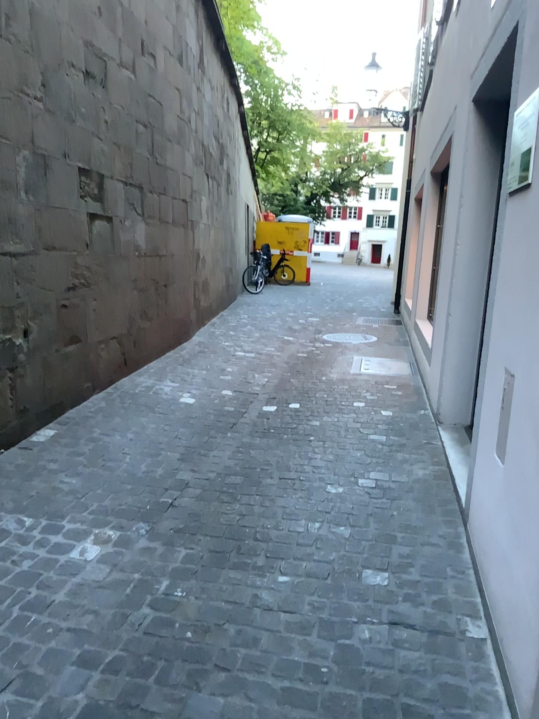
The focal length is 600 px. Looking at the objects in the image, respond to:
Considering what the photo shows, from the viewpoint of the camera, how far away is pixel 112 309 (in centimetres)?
476

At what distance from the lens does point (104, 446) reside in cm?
351

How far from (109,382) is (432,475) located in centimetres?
267

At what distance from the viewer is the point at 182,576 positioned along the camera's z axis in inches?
89.5

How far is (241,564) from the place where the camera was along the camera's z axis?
2354mm

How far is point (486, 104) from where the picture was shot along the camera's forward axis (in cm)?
276

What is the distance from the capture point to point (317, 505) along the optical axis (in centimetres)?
286

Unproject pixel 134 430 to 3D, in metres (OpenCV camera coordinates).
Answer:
(-0.85, 0.50, 3.81)

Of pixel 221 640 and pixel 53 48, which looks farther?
pixel 53 48

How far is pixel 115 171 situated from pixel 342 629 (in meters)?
3.92

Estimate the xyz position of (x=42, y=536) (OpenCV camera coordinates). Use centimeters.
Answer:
(-95, 78, 251)

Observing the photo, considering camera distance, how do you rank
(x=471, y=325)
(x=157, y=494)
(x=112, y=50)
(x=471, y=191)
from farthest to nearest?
(x=112, y=50)
(x=471, y=325)
(x=471, y=191)
(x=157, y=494)

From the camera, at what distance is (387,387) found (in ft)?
16.3

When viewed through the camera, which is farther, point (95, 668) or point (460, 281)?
point (460, 281)

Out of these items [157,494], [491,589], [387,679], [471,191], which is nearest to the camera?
[387,679]

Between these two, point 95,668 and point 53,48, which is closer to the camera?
point 95,668

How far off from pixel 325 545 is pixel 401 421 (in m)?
1.77

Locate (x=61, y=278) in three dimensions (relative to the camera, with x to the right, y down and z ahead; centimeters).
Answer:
(-136, -48, 392)

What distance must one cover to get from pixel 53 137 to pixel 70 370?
1517 mm

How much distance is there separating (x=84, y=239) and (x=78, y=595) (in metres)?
2.75

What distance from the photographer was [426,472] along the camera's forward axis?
325cm

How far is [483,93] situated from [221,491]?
7.48 ft

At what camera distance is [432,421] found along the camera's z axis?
4.12 metres
